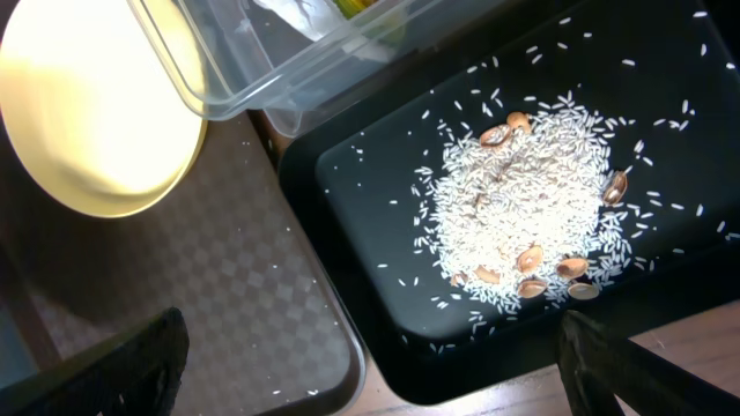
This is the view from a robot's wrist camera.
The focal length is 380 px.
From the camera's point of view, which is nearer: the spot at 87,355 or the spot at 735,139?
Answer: spot at 87,355
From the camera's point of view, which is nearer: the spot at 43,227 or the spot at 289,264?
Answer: spot at 289,264
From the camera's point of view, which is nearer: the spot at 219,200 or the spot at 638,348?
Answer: spot at 638,348
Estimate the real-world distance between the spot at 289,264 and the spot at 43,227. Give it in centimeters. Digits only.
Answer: 23.7
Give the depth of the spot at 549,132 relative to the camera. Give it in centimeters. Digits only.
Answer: 23.1
